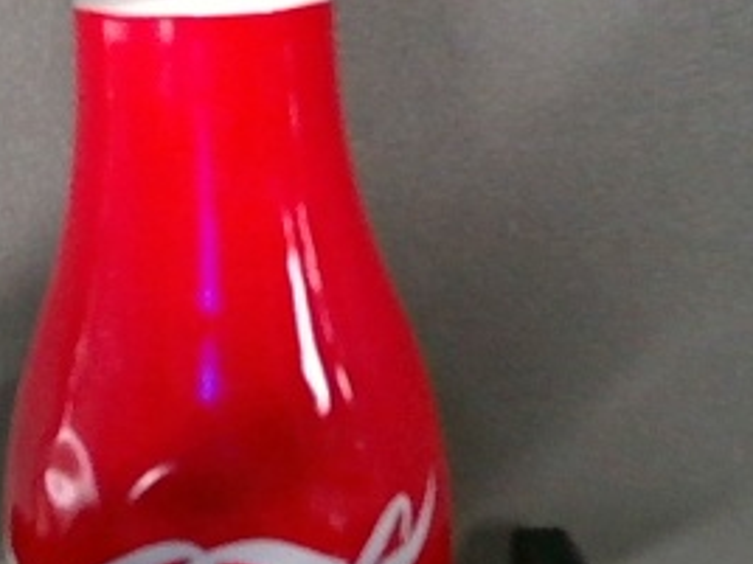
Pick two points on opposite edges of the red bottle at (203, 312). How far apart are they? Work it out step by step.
True size ≈ 3.7 cm
Edges: (43, 312), (400, 312)
Size in the image = 400 − 43 = 357 px
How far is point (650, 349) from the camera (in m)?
0.15
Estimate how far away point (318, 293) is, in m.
0.11
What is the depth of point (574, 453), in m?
0.15
